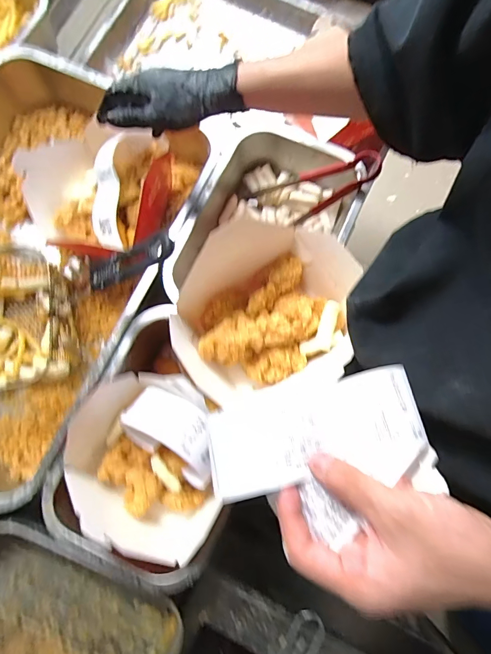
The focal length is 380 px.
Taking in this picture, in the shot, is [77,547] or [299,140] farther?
[299,140]

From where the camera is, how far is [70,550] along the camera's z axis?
1.449 ft

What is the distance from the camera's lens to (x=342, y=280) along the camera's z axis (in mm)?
434

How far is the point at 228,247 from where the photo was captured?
0.41m

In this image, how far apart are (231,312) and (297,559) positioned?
0.28 metres

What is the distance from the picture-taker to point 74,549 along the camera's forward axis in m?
0.44

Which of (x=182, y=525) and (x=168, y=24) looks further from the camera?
(x=168, y=24)

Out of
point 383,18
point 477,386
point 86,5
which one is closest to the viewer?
point 477,386

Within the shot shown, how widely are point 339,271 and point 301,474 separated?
25.2 centimetres

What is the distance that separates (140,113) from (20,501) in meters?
0.47

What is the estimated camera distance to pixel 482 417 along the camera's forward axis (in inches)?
9.47

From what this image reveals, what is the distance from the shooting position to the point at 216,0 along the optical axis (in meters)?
0.79

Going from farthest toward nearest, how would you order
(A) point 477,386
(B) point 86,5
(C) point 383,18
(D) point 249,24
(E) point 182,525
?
(B) point 86,5
(D) point 249,24
(E) point 182,525
(C) point 383,18
(A) point 477,386

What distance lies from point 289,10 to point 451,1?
63.6 cm

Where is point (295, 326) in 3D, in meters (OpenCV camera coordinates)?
(0.057, -0.001, 0.431)

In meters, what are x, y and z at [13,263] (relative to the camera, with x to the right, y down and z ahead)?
(-0.363, -0.100, 0.595)

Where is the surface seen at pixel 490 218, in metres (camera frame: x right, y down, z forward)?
(0.164, -0.073, 0.255)

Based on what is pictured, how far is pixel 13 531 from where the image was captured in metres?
0.44

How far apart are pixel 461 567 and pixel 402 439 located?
75mm

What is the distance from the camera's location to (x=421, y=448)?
25.6cm

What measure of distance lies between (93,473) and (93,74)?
1.954 feet

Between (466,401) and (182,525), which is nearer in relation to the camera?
(466,401)

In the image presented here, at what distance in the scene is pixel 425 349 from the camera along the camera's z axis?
299 mm
